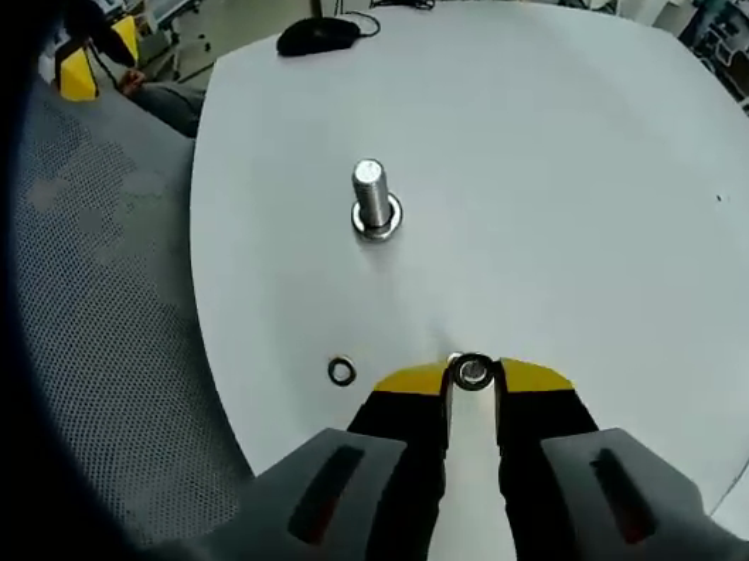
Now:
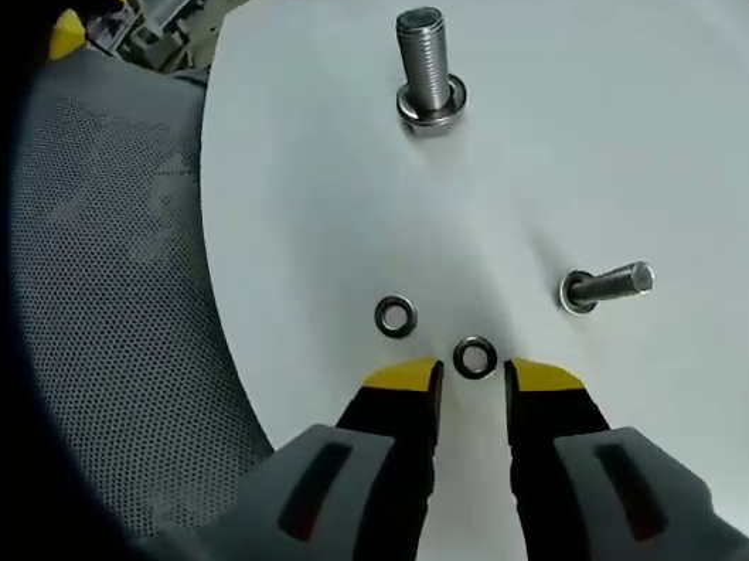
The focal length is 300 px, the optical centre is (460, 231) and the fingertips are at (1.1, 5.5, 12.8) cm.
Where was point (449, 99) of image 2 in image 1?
[390, 219]
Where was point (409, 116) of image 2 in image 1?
[359, 228]
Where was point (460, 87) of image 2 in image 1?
[399, 208]
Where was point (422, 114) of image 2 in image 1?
[368, 228]
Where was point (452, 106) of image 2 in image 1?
[391, 225]
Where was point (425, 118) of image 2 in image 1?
[370, 232]
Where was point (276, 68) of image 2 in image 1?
[258, 144]
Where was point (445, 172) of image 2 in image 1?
[385, 275]
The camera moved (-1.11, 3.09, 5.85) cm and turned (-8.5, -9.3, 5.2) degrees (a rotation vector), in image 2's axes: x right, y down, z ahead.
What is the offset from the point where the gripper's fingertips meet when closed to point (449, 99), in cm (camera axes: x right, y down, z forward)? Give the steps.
Match in image 1: (390, 219)
Lens distortion: too large to triangulate
Depth by eye ≈ 14.0 cm
Right of the camera ≈ -0.6 cm
Down from the camera ≈ -6.6 cm
Offset = (right, down, depth) − fingertips = (-0.6, -6.6, 14.0) − (1.1, 5.5, 12.8) = (-1.7, -12.1, 1.2) cm
Between the fingers? no
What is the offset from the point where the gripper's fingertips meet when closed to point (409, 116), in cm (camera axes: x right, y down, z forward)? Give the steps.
Match in image 1: (359, 228)
Lens distortion: too large to triangulate
Depth by eye ≈ 14.2 cm
Right of the camera ≈ -2.6 cm
Down from the camera ≈ -5.8 cm
Offset = (right, down, depth) − fingertips = (-2.6, -5.8, 14.2) − (1.1, 5.5, 12.8) = (-3.7, -11.3, 1.4) cm
Between the fingers? no
